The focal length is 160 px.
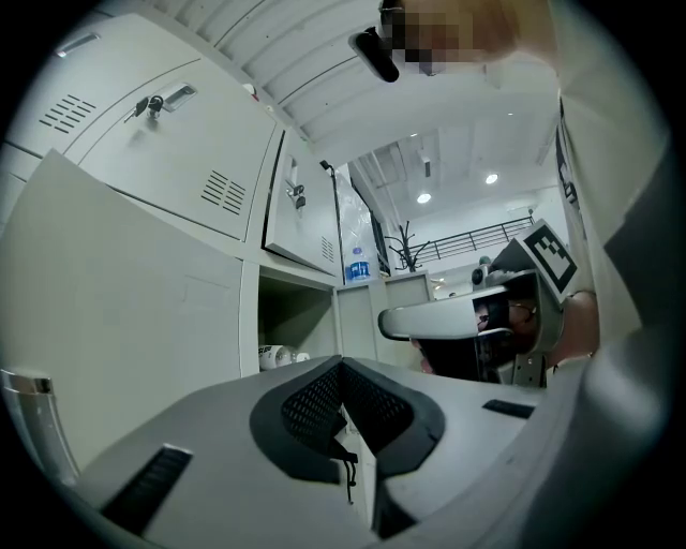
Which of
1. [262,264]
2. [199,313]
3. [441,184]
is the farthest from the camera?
[441,184]

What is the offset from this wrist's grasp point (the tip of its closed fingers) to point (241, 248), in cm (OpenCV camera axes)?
(-16.4, -9.5, 11.3)

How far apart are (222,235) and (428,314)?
0.859 ft

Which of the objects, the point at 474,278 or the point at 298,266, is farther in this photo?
the point at 298,266

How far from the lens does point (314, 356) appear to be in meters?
0.493

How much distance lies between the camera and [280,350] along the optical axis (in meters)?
0.348

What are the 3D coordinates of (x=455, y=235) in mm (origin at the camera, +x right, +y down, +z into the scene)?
(3966, -1419, 5028)

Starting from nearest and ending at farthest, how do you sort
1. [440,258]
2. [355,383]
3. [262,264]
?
[355,383], [262,264], [440,258]

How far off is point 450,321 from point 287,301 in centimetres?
58.5

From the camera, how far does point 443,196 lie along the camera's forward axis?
4.600 metres

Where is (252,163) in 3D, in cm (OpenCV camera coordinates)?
(-18.3, -22.4, 26.1)

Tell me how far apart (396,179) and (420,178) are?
0.751m

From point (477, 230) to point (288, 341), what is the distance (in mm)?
6607

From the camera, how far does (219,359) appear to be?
0.490 ft

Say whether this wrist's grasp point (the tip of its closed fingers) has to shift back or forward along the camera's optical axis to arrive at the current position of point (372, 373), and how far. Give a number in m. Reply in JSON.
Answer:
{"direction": "back", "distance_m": 0.030}

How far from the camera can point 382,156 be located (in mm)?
3590

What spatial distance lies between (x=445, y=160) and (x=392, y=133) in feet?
12.860

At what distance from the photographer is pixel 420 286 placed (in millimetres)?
375

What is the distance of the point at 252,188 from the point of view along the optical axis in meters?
0.256

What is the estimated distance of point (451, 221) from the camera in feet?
16.851

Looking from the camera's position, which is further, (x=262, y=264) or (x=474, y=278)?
(x=262, y=264)

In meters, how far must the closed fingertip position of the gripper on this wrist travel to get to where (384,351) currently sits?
0.302

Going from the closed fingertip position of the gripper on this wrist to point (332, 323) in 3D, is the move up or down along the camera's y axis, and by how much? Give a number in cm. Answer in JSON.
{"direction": "down", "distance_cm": 9.4}

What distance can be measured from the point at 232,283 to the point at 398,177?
519.8 centimetres

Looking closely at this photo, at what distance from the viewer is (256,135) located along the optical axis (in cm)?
27.6

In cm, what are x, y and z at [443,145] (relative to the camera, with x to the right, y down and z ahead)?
(253.5, -331.6, 307.7)

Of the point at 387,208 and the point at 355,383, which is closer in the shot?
the point at 355,383
